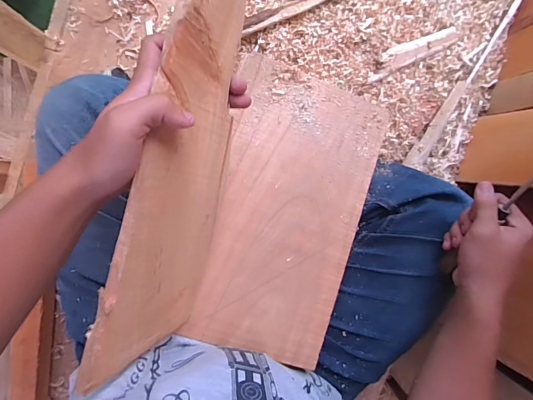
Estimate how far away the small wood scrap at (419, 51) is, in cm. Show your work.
Edge pixels: (368, 78), (459, 33)
True size ~ 17.0 cm
Size in pixels = sqrt((459 - 368)**2 + (78 - 33)**2) = 102 px
Focal length ~ 350 px
Depth = focal length * true size / size in pixels = 350 * 17.0 / 102 = 58.3 cm
